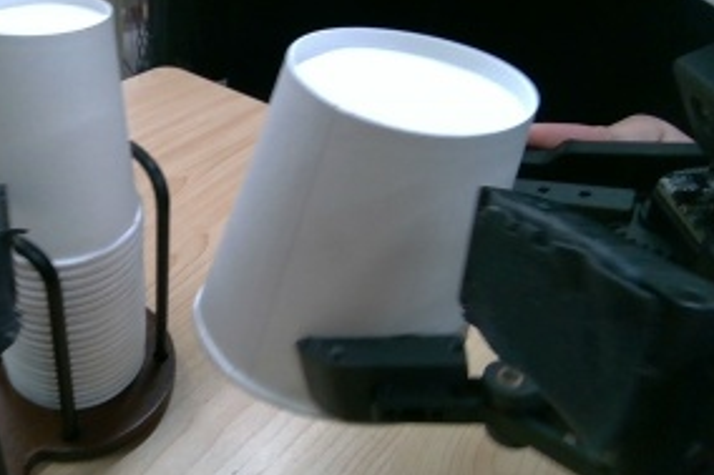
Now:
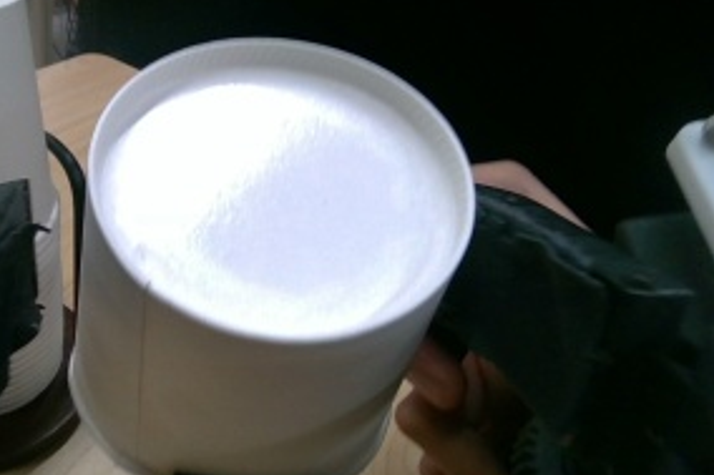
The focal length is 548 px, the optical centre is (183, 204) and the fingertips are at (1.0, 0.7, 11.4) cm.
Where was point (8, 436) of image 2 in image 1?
[97, 425]
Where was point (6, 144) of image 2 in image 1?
[95, 153]
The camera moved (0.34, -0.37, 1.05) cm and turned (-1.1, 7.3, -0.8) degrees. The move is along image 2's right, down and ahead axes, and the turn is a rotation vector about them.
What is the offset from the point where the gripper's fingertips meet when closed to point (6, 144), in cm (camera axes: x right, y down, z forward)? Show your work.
In image 1: (95, 153)
Lens distortion: small, but the parallax is too slight for a reliable depth
Depth ≈ 18.9 cm
Right of the camera = (x − centre x) × depth / focal length = (6 − 183) × 18.9 / 548 = -6.1 cm
Down from the camera = (y − centre y) × depth / focal length = (144 − 204) × 18.9 / 548 = -2.1 cm
Offset = (right, down, depth) − fingertips = (-6.1, -2.1, 18.9) − (1.0, 0.7, 11.4) = (-7.1, -2.8, 7.5) cm
Between the fingers? no
